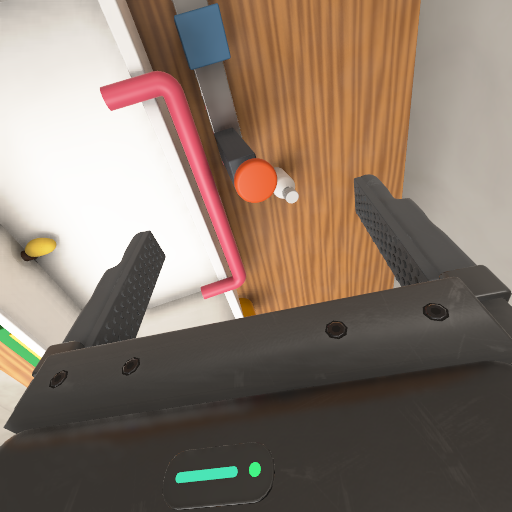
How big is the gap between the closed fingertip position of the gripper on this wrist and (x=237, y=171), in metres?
0.136

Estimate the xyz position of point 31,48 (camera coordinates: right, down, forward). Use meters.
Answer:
(-0.256, -0.237, 0.318)

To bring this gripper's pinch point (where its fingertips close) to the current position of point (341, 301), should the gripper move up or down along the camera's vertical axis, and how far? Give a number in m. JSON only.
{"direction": "down", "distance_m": 0.030}

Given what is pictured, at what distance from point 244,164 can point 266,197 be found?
0.134ft

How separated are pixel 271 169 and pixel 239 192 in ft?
0.127

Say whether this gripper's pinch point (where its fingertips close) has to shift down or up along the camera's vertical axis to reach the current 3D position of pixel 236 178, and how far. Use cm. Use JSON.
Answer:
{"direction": "up", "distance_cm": 5.6}

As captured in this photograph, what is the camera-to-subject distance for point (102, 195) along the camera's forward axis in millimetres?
425

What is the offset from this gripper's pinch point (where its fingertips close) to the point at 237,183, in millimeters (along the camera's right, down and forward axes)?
(-16, -52, 121)

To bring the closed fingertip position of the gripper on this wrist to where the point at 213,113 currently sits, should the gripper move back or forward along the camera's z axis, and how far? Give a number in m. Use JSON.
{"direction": "forward", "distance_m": 0.238}

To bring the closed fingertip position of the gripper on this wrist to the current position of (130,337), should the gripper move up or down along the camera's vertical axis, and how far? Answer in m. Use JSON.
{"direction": "down", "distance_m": 0.054}

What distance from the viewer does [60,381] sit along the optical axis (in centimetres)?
7.1

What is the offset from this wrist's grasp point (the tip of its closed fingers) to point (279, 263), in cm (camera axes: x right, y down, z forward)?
(5.2, 3.5, 43.8)

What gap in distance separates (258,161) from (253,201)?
0.040 meters

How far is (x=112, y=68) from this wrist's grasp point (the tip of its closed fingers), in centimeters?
33.5

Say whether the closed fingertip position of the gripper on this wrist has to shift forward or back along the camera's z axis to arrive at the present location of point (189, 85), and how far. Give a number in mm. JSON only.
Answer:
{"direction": "forward", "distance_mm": 226}

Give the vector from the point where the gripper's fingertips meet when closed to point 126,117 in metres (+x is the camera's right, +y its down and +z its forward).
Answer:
(-0.172, -0.167, 0.223)

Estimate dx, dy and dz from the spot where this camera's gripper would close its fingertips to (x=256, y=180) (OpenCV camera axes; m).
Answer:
(0.003, -0.055, 0.123)

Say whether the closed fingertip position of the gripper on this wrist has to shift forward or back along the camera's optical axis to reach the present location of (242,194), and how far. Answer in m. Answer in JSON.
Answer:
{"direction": "forward", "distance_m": 0.128}

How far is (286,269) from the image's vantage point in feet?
1.987

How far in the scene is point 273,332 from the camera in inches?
2.58
